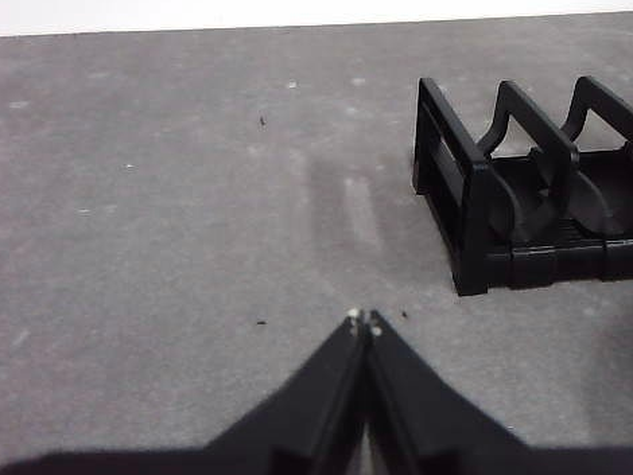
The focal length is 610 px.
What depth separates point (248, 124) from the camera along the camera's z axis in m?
0.498

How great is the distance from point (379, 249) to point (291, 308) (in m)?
0.069

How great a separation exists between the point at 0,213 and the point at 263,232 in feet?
0.541

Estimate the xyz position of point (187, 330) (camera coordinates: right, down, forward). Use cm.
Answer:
(-6.1, 4.5, 30.3)

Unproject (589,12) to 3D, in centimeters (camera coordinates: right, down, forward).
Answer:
(36.0, -29.7, 77.4)

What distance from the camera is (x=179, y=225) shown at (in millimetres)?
378

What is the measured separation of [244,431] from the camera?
0.280 ft

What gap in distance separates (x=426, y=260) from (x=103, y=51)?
0.475 meters

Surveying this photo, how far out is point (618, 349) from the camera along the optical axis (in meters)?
0.282

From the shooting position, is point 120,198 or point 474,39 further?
point 474,39

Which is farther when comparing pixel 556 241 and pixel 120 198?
pixel 120 198

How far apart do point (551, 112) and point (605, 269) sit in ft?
0.782

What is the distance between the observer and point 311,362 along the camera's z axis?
106 mm

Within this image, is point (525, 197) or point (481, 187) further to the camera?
point (525, 197)

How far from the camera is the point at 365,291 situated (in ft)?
1.057

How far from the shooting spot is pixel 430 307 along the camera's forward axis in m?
0.310

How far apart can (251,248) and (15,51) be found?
0.463 meters

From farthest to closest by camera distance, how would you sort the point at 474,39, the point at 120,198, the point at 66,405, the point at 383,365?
the point at 474,39 → the point at 120,198 → the point at 66,405 → the point at 383,365

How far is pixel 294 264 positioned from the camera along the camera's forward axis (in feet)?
1.125

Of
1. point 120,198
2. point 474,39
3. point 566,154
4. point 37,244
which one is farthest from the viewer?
point 474,39

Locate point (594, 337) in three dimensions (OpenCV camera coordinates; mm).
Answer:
(134, 48, 288)

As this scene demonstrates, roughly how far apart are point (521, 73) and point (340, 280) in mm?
367

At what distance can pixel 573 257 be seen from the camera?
31.0 centimetres
